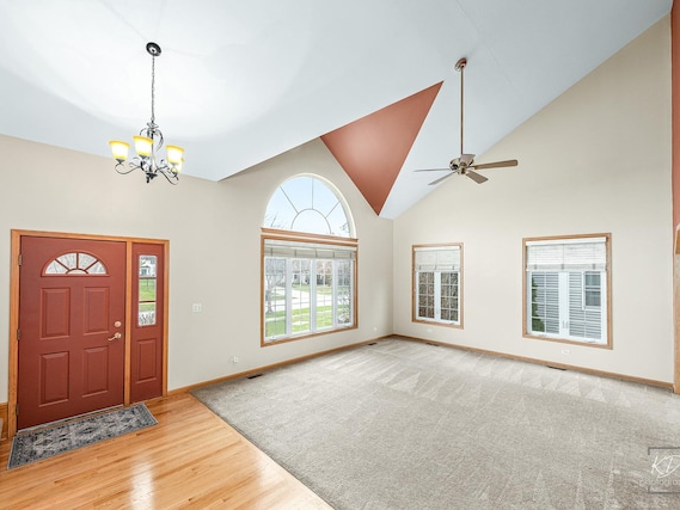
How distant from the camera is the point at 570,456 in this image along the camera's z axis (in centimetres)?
270

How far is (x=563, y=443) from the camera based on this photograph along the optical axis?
290cm

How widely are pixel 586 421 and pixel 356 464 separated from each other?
2544 millimetres

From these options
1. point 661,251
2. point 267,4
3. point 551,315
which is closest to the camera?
point 267,4

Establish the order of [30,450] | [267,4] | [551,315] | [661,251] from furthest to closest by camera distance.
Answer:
[551,315] > [661,251] > [30,450] > [267,4]

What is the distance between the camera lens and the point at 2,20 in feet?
6.86

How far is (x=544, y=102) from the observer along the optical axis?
5.02m

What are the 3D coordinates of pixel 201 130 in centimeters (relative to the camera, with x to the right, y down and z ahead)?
(-145, -130, 335)

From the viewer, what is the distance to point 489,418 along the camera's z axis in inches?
133

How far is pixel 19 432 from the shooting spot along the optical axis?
3.06 meters

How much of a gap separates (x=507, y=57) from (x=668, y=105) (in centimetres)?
241

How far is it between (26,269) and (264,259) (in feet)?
8.64

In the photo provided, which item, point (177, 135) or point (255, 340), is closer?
point (177, 135)

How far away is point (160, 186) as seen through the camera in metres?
3.92

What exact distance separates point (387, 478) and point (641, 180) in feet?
16.7

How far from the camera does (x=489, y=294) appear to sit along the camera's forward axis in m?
5.78

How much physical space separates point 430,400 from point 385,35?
388 cm

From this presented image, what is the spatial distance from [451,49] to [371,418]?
13.2 ft

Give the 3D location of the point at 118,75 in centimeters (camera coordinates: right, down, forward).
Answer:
(-176, -143, 256)

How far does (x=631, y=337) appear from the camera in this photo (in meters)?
4.47

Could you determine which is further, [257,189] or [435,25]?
[257,189]

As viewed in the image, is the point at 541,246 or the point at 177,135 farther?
the point at 541,246

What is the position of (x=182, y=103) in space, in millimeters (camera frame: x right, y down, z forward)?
(-1442, -1386, 2929)
